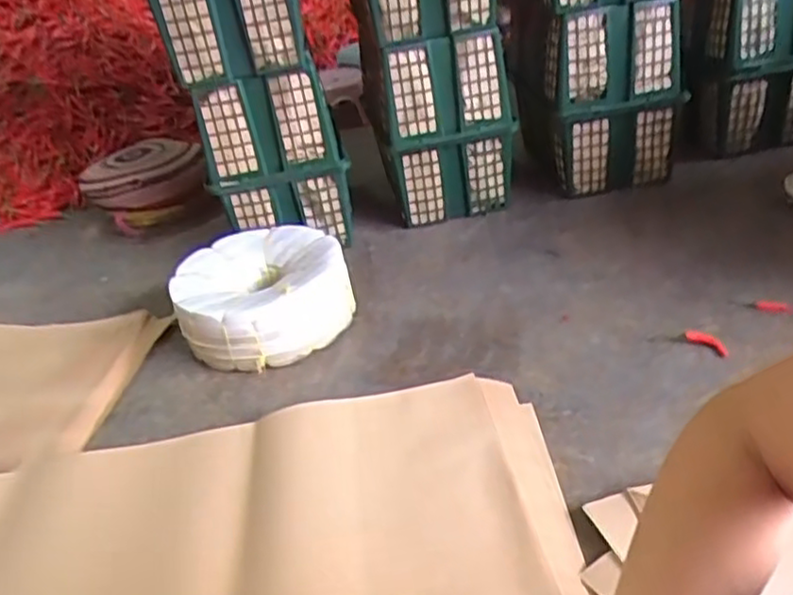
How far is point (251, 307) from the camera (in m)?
1.331
